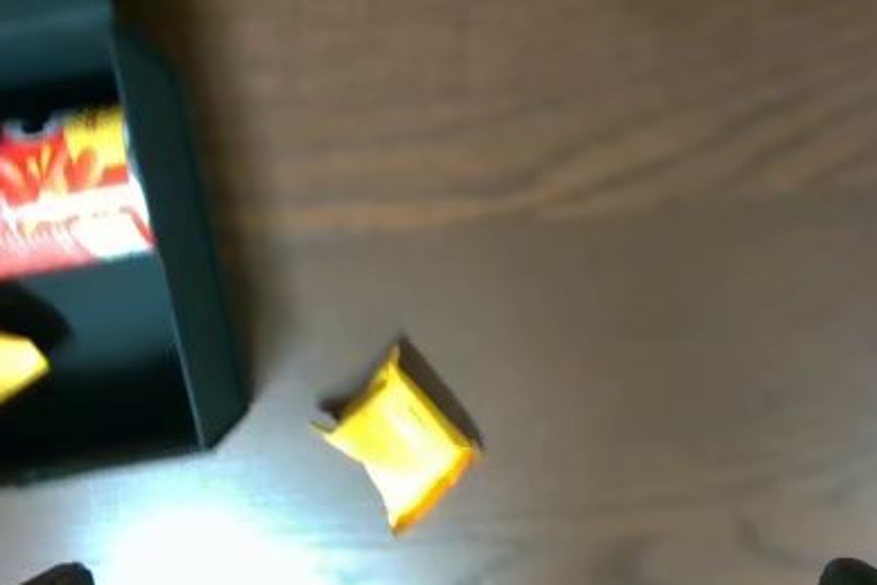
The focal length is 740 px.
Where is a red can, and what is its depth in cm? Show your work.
Location: (16, 202)
Edges: (7, 126), (33, 273)
Apparent span = √((33 − 7)² + (273 − 126)²) = 149 px
Actual span ≈ 6.2 cm
Depth = focal length × actual span ÷ apparent span = 740 × 6.2 ÷ 149 = 30.8 cm
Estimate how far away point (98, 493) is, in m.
0.390
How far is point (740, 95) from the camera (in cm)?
38.2
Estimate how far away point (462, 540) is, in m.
0.405
